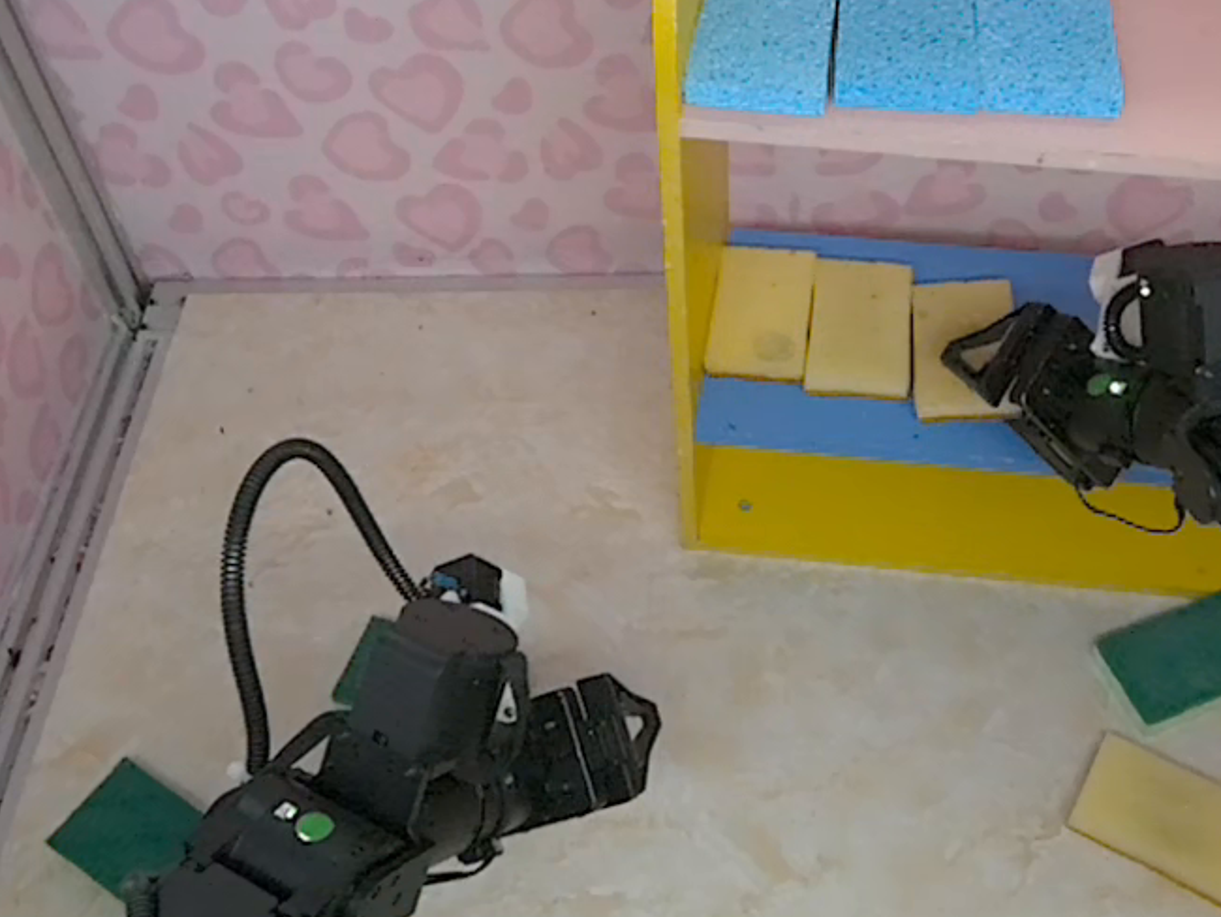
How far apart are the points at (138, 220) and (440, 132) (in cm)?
28.9
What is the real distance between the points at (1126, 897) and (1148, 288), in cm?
39.8
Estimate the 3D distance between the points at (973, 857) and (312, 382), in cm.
65.6
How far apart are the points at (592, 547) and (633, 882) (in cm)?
26.1
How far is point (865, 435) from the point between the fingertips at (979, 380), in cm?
8.4
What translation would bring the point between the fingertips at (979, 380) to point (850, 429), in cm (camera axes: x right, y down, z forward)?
-8.4, 3.3, 2.3
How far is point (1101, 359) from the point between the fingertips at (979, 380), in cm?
11.2
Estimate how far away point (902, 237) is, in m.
1.22
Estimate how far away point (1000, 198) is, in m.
1.21
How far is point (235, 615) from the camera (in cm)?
61.6
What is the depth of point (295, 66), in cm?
109.7
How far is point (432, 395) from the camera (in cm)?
116.6
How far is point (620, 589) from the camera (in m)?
1.04
